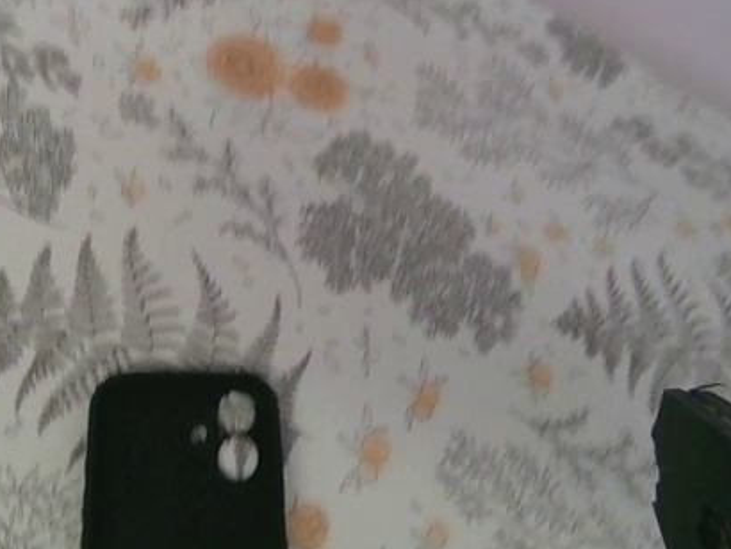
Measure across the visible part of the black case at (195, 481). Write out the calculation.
Physical span ≈ 7.8 cm
Opposite edges: (86, 481), (284, 481)
Span in pixels = 284 − 86 = 198 px
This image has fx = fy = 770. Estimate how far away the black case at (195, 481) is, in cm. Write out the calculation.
Distance from the camera = focal length × physical span / span in pixels = 770 × 7.8 / 198 = 30.3 cm
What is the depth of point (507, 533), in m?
0.327
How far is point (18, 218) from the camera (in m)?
0.329
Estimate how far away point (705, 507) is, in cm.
8.8
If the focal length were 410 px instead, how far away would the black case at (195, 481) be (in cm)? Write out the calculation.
Distance from the camera = focal length × physical span / span in pixels = 410 × 7.8 / 198 = 16.2 cm
